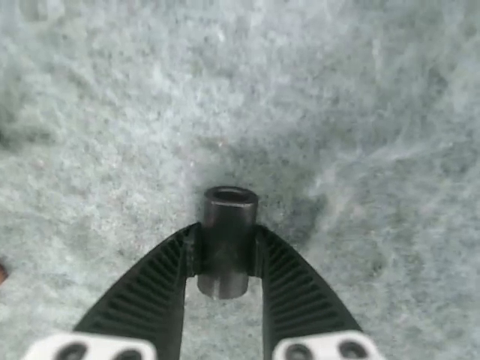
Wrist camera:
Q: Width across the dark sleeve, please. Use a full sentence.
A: A grasp on the dark sleeve requires a jaw opening of about 16 mm.
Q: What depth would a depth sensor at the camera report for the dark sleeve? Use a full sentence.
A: The range from the camera to the dark sleeve is 108 mm.
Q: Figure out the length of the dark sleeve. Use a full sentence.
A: Lengthwise, the dark sleeve comes in at around 39 mm.
